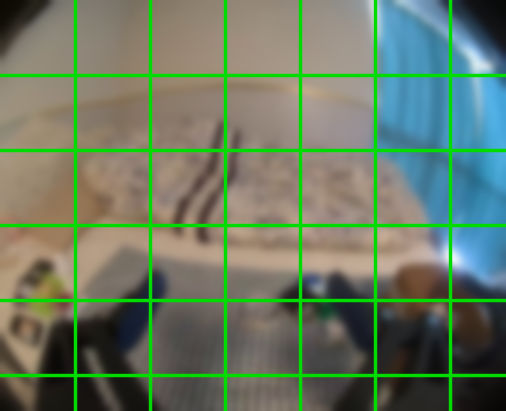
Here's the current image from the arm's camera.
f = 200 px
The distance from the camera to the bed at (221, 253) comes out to 58.3cm.
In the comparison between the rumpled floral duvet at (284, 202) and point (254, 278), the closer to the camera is point (254, 278).
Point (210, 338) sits 33.2cm from the camera.
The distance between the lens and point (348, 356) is 28.0cm.
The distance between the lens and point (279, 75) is 100.1cm.
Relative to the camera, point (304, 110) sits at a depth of 109.0cm.
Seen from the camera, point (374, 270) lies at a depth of 49.9cm.
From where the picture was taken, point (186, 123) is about 89.6cm away.
